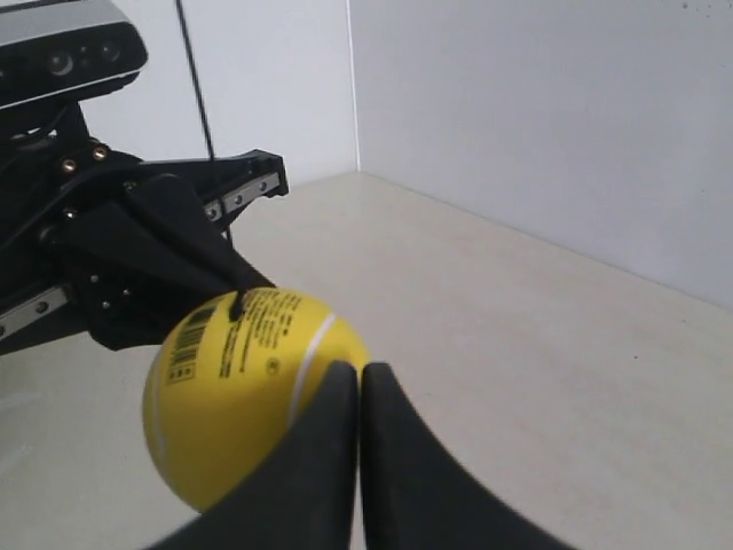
Kindly provide the distance between point [385, 41] and the ball seen at [229, 400]. I need it in centimeters. Reply in plain English. Answer: About 83.4 cm apart.
distance from camera to point [604, 158], in centimeters? Reply in plain English. Answer: The camera is 61.9 cm from point [604, 158].
Depth of the ball seen at [229, 400] from the viewer, in centimeters? Reply in plain English. Answer: About 11.7 cm from the camera.
How far into the scene is point [728, 339], counting from the camera, in centimeters? Reply in plain English. Answer: 50.9 cm, roughly.
i need the depth for point [550, 209]
I need it in centimeters. Reply in plain English. Answer: Point [550, 209] sits about 70.2 cm away.
Would point [124, 118] be farther from the viewpoint than point [426, 449]? Write 1 for yes and 0 for no. Answer: 1
What depth would a depth sensor at the camera report for point [88, 398], in centimeters? Reply in plain English. Answer: Its depth is about 48.9 cm.
